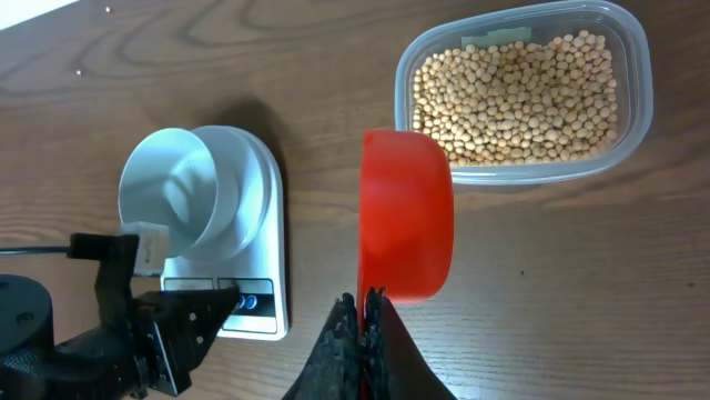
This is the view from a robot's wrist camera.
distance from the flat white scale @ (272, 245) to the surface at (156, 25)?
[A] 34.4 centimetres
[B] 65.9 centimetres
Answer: [A] 34.4 centimetres
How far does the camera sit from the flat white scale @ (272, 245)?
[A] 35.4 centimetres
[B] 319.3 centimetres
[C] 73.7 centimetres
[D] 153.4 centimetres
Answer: [A] 35.4 centimetres
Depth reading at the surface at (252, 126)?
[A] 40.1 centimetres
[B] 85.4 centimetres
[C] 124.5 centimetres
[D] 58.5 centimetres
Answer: [A] 40.1 centimetres
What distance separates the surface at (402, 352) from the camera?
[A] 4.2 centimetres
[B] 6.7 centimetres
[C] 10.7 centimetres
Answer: [B] 6.7 centimetres
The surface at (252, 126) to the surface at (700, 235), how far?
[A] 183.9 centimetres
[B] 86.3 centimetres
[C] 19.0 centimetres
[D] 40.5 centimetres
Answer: [D] 40.5 centimetres
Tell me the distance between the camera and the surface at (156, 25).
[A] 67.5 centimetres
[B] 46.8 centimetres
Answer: [B] 46.8 centimetres
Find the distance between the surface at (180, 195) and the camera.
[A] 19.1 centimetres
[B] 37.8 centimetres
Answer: [B] 37.8 centimetres
